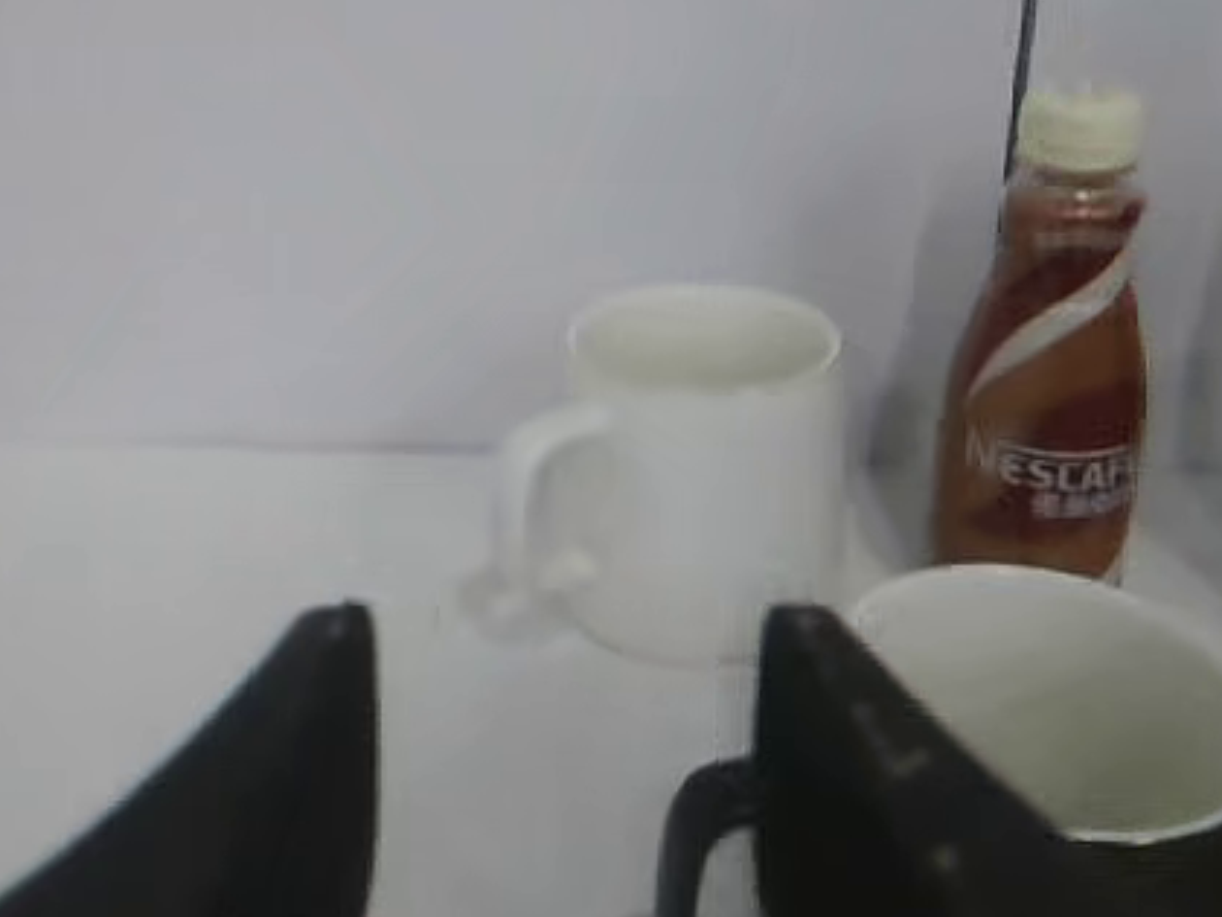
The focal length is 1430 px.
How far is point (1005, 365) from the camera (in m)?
0.42
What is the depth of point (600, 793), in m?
0.37
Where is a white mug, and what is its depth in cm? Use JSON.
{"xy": [670, 505], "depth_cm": 41.1}
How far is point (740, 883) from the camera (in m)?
0.34
